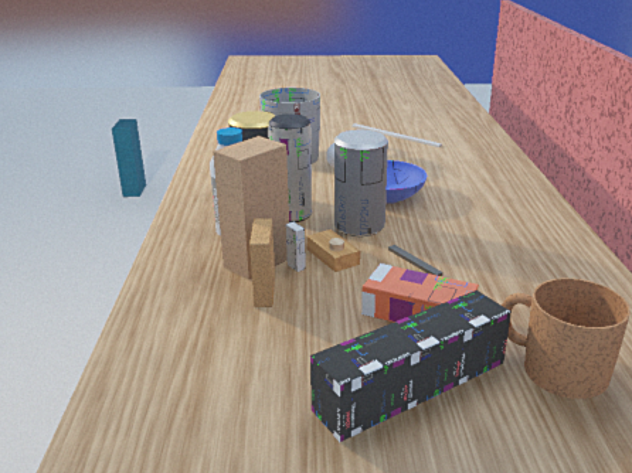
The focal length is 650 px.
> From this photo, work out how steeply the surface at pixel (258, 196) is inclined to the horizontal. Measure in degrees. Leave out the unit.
90
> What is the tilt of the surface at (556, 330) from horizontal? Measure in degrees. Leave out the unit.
90
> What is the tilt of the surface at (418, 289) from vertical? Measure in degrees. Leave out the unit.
90
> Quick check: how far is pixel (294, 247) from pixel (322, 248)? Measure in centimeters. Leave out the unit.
3.9
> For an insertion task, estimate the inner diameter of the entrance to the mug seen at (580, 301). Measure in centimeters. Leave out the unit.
7.6
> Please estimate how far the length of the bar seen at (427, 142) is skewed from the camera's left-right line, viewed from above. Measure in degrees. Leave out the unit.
39
